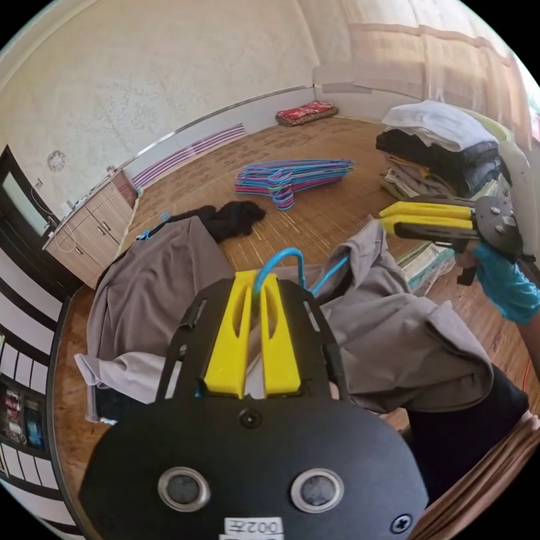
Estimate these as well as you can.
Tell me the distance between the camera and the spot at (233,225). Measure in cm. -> 58.4 cm
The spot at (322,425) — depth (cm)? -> 4.4 cm
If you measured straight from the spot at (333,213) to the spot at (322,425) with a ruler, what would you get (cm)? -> 59.7 cm
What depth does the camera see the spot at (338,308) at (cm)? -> 33.9 cm
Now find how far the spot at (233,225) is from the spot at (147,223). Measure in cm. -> 74.8 cm
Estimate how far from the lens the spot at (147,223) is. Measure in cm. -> 96.9 cm
